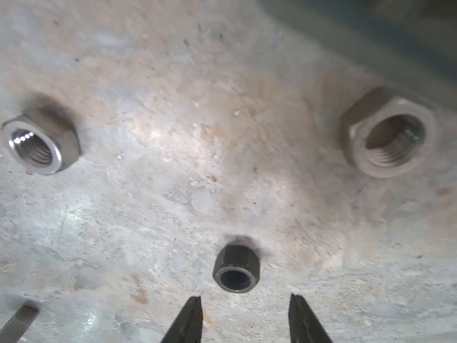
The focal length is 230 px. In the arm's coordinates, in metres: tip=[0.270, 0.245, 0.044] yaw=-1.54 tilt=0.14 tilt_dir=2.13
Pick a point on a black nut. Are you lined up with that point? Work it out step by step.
Black nut: at (234, 272)
Where the gripper would land: (246, 268)
Offset right in the picture ≈ -0.006 m
Offset up in the picture ≈ -0.005 m
Picture right, in the arm's axes = (cos(yaw), sin(yaw)) = (cos(-1.54), sin(-1.54)) = (0.031, -1.000)
Picture up, in the arm's axes = (-sin(yaw), cos(yaw)) = (1.000, 0.031)
Move = offset right * picture right + offset up * picture up = -0.006 * (0.031, -1.000) + (-0.005) * (1.000, 0.031) = (-0.005, 0.006) m
Target = tip + move = (0.270, 0.245) + (-0.005, 0.006) = (0.265, 0.251) m
Distance to move = sqrt((-0.005)^2 + 0.006^2) = 0.008 m
Lined up (within 0.02 m)? 0.008 < 0.02, so yes
